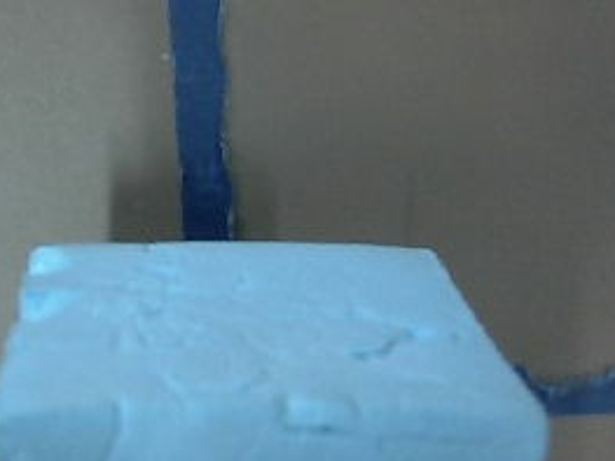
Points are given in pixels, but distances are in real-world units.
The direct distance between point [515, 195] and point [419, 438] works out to 8.2 cm.
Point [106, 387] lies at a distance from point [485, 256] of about 9.5 cm.
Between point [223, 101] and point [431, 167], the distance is 3.8 cm.
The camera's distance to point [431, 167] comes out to 19.4 cm.
